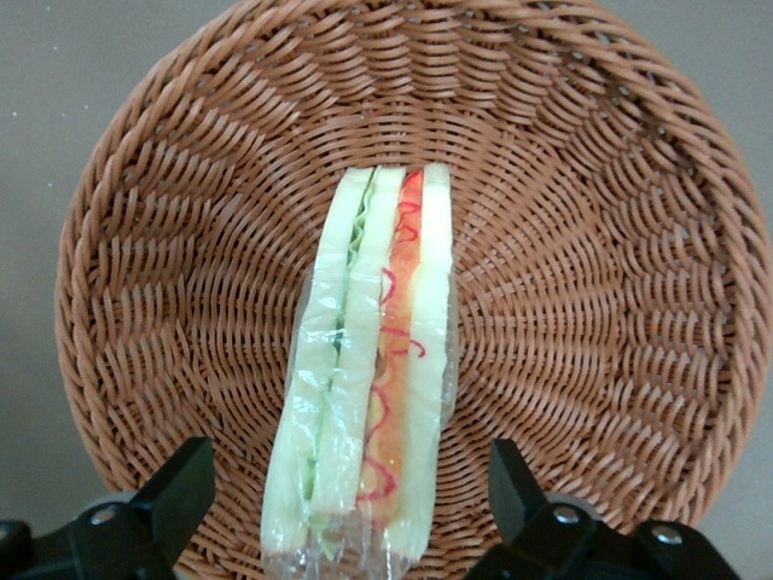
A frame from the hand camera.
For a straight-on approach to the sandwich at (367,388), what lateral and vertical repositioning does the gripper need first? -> Right by 5 millimeters, up by 27 millimeters
